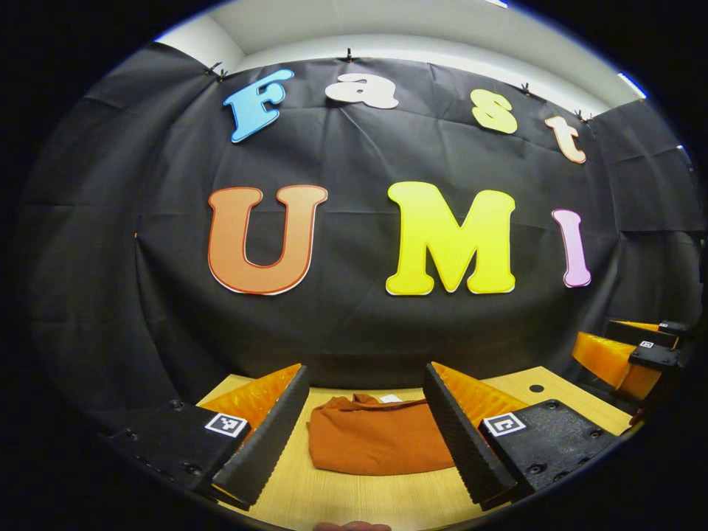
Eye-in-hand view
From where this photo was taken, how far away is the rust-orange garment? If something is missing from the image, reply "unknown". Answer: I'd say 0.370 m.
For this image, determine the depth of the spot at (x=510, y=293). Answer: I'd estimate 0.510 m.
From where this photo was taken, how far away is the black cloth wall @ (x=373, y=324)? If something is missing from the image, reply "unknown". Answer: I'd say 0.526 m.
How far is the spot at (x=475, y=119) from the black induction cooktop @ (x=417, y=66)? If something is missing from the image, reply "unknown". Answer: unknown
